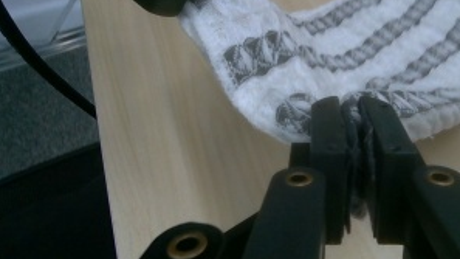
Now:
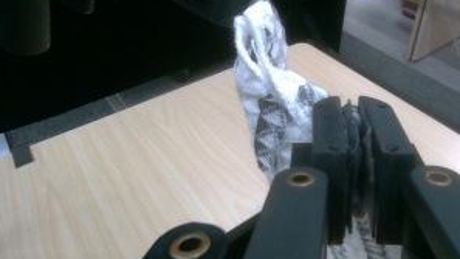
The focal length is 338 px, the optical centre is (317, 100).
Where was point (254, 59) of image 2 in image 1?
moved
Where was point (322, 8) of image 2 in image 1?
out of view
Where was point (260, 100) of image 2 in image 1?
moved
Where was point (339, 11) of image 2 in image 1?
out of view
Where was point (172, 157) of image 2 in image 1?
out of view
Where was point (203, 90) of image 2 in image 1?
out of view
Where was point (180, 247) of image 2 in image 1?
on the gripper
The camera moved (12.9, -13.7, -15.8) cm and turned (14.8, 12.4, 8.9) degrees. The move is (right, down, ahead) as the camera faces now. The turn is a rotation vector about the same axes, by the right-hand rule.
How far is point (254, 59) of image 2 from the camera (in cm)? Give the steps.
Match in image 1: it moved, so can't triangulate
Depth ~ 13.3 cm
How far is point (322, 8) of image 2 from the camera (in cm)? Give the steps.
Match in image 1: out of view, so can't triangulate
Depth ~ 161.3 cm
